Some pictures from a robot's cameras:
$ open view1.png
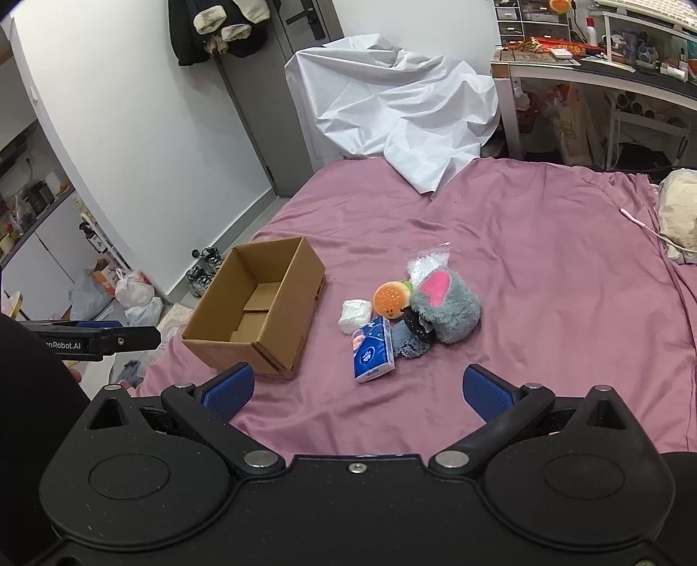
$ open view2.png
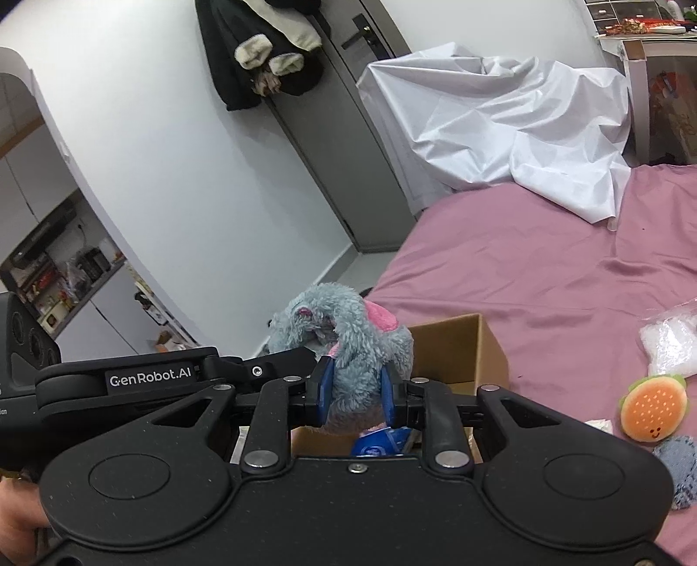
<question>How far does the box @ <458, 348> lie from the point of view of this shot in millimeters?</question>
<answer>approx. 282 millimetres</answer>
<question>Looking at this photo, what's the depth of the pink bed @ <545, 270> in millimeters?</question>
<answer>approx. 365 millimetres</answer>
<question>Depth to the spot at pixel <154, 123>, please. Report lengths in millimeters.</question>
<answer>approx. 979 millimetres</answer>
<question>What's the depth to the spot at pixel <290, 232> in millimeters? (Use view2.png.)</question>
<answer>approx. 1497 millimetres</answer>
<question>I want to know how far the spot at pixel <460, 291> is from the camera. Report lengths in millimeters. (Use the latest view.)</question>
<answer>approx. 427 millimetres</answer>
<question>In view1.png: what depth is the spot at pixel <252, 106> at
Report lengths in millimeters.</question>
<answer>approx. 1474 millimetres</answer>
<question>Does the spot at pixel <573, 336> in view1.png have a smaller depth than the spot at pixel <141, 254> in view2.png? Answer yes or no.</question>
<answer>yes</answer>
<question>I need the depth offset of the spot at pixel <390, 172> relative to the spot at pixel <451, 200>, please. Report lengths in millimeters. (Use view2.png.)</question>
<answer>approx. 689 millimetres</answer>
